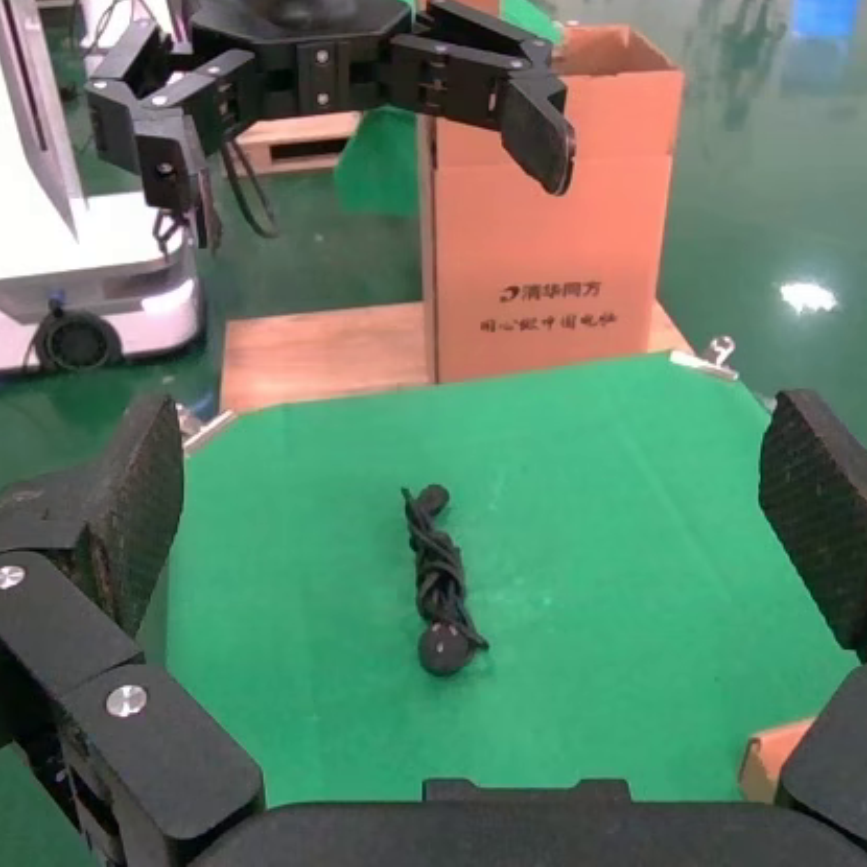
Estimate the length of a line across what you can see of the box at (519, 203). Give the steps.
Physical span ≈ 33.8 cm
Edges: (423, 207), (665, 199)
Span in pixels = √((665 − 423)² + (207 − 199)²) = 242 px
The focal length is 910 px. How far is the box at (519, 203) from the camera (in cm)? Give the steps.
Distance from the camera = focal length × physical span / span in pixels = 910 × 33.8 / 242 = 127.1 cm
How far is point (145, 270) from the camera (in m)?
1.874
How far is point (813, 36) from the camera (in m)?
3.355
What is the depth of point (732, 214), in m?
2.268
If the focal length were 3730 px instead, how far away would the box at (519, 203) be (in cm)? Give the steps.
Distance from the camera = focal length × physical span / span in pixels = 3730 × 33.8 / 242 = 521.0 cm
